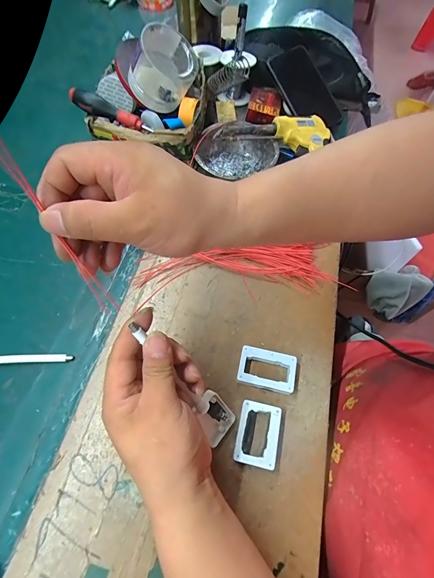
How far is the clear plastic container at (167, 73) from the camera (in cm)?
44.5
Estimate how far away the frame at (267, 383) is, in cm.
33.3
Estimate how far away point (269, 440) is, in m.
0.294
